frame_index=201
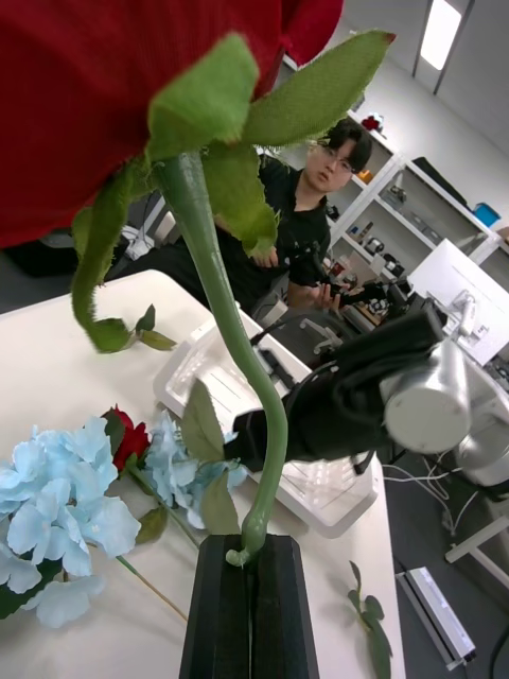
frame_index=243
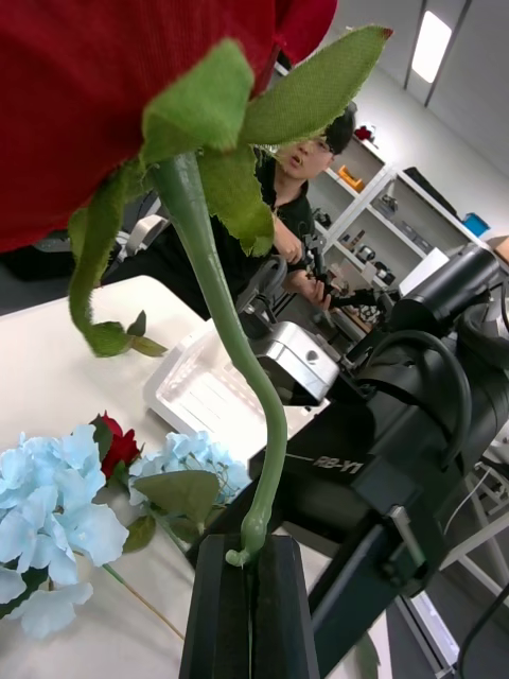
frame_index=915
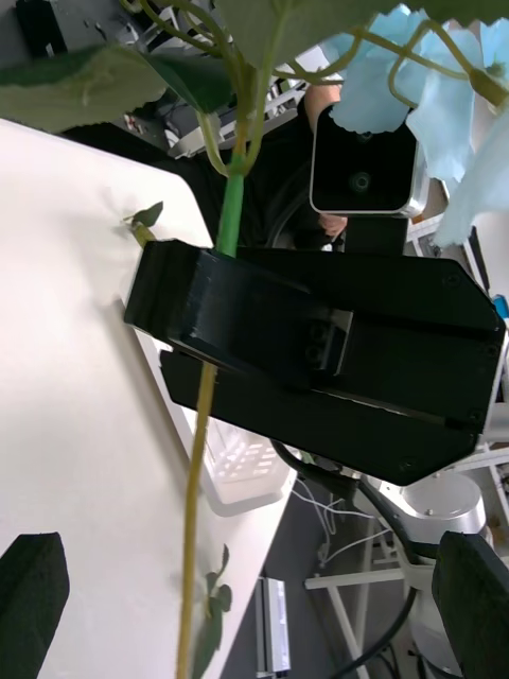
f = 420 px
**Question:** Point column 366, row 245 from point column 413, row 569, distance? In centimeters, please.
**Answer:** approx. 25.2 centimetres

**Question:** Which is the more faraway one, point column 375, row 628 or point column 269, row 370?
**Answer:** point column 375, row 628

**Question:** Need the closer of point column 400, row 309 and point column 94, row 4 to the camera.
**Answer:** point column 400, row 309

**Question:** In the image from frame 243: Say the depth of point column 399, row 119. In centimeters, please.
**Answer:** approx. 495.0 centimetres

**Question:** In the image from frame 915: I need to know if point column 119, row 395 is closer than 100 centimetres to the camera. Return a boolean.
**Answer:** true

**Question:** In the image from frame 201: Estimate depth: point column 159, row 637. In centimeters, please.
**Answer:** approx. 38.5 centimetres

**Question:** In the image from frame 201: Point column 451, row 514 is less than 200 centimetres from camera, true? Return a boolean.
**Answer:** false

